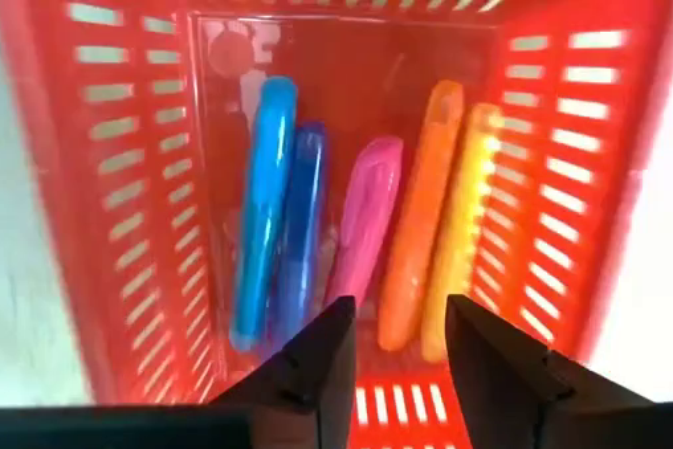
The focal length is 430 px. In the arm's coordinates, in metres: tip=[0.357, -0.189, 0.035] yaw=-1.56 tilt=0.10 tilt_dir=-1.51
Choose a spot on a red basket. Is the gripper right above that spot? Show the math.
Red basket: at (52, 198)
Spot straight below the gripper: (388, 263)
Error right in the image ≈ -0.070 m
Error up in the image ≈ 0.035 m
Image right, in the arm's axes = (cos(yaw), sin(yaw)) = (cos(-1.56), sin(-1.56)) = (0.011, -1.000)
Image up, in the arm's axes = (-sin(yaw), cos(yaw)) = (1.000, 0.011)
Move = error right × image right + error up × image up = -0.070 × (0.011, -1.000) + 0.035 × (1.000, 0.011) = (0.034, 0.070) m
Goal = tip + move = (0.357, -0.189) + (0.034, 0.070) = (0.391, -0.119) m
Length of the move = √(0.034² + 0.070²) = 0.078 m
Lined up (within 0.02 m)? 0.078 ≥ 0.02, so no
